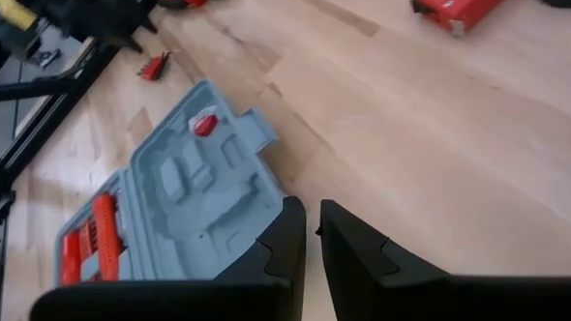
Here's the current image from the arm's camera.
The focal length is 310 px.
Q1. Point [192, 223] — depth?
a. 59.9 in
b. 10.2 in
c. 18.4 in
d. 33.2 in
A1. b.

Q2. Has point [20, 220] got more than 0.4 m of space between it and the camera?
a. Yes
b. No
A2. a.

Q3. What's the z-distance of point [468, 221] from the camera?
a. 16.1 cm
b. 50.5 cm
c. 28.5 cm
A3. a.

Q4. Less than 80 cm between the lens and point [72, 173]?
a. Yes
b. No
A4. a.

